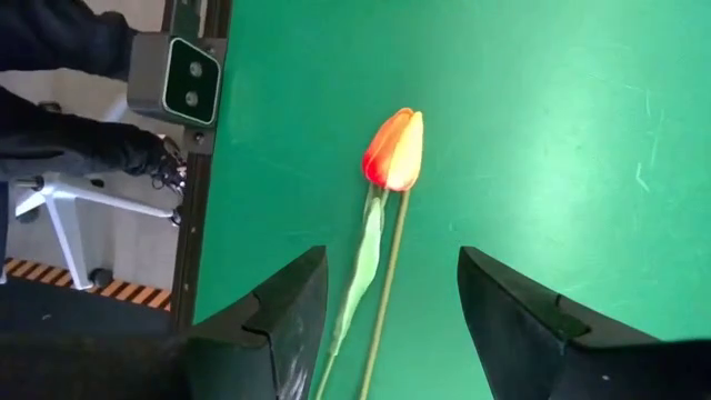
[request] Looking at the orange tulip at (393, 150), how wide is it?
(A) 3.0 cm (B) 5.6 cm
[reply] (A) 3.0 cm
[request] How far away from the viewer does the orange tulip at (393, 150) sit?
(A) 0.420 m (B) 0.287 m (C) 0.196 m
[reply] (C) 0.196 m
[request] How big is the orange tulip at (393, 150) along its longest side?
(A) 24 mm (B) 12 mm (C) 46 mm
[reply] (C) 46 mm
